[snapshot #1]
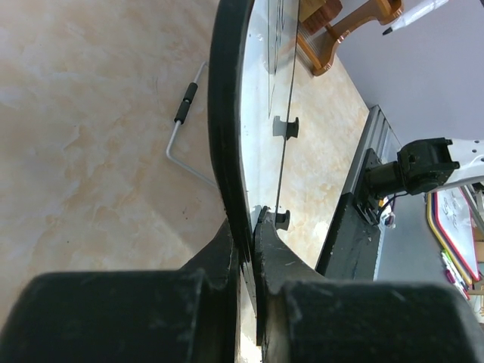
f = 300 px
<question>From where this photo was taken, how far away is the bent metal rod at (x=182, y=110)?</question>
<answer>32.0 cm</answer>
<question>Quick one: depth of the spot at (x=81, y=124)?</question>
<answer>24.5 cm</answer>
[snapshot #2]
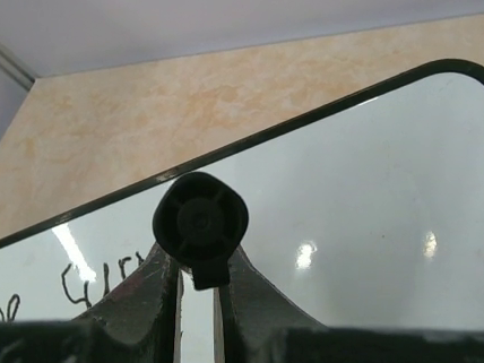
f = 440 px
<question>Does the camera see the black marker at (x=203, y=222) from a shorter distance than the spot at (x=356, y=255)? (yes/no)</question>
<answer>yes</answer>
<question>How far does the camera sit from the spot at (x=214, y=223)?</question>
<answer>8.4 cm</answer>
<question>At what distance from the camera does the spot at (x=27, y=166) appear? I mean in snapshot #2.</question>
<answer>69.0 cm</answer>
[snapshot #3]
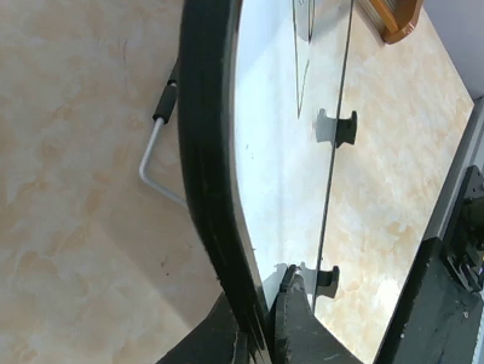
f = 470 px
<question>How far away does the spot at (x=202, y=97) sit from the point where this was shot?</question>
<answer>6.9 cm</answer>
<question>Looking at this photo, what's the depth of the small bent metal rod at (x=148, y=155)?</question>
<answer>30.0 cm</answer>
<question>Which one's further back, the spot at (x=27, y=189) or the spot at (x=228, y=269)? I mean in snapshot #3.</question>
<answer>the spot at (x=27, y=189)</answer>
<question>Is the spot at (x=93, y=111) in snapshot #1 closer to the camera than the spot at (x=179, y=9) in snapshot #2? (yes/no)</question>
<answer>yes</answer>
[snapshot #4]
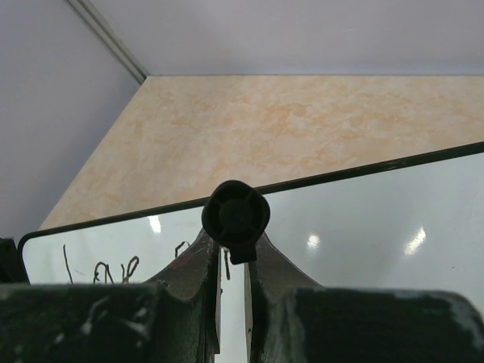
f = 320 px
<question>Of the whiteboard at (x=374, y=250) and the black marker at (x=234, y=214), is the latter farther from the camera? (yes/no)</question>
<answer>no</answer>
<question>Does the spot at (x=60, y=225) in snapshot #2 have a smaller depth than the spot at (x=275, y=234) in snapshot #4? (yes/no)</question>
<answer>no</answer>
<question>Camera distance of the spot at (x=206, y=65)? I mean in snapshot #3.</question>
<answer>7.0 cm</answer>
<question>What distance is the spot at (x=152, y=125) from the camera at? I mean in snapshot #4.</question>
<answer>68.8 cm</answer>
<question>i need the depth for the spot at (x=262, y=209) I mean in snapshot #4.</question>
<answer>8.2 cm</answer>
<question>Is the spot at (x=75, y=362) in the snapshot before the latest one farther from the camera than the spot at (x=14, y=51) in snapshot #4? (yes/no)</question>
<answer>no</answer>
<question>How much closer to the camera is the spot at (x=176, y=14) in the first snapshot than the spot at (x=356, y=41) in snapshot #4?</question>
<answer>12.0 cm</answer>
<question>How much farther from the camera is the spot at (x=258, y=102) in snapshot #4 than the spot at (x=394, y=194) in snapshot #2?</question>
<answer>37.7 cm</answer>
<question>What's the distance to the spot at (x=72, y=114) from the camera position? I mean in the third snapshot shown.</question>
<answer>27.7 cm</answer>
